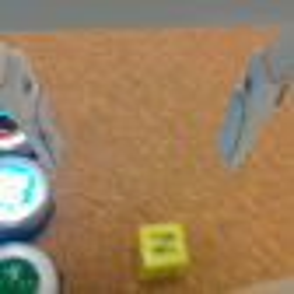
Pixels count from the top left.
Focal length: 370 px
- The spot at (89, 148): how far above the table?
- It's 0.0cm up.
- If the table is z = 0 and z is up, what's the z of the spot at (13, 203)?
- It's 4.3cm up.
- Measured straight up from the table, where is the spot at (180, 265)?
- Its height is 2.7cm.
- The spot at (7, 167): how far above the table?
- Its height is 4.6cm.
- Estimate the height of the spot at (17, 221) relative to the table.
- It's 3.7cm up.
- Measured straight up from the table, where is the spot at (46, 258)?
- Its height is 3.3cm.
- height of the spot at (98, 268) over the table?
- Its height is 0.0cm.
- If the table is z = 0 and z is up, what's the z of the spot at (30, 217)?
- Its height is 3.4cm.
